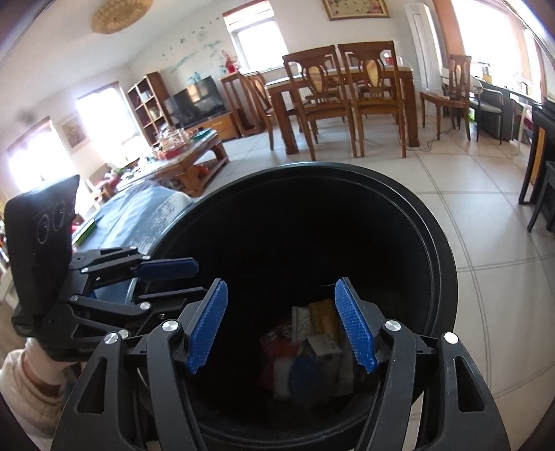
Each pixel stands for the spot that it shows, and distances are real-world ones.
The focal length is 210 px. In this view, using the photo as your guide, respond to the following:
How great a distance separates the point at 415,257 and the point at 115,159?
471.0cm

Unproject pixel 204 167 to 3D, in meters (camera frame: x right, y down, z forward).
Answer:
(-0.816, -0.713, 2.211)

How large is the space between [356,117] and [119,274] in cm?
196.0

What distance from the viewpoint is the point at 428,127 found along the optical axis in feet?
6.329

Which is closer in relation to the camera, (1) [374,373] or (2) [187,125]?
(1) [374,373]

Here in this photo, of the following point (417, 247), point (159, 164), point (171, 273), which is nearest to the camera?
point (417, 247)

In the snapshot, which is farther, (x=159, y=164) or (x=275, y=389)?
(x=159, y=164)

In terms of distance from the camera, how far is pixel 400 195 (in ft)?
0.579

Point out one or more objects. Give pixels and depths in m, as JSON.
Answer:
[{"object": "coffee table", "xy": [194, 160], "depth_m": 2.010}]

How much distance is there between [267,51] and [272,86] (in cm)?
190.6

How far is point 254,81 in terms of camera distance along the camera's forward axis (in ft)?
6.625

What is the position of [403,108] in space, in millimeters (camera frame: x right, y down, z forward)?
(1111, -1094, 1434)

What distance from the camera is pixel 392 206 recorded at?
0.186 meters

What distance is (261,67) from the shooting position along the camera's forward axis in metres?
2.883

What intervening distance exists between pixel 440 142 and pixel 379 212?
2.325 metres

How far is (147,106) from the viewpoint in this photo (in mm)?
3335

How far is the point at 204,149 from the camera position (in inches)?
84.76

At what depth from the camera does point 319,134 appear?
2.431 m
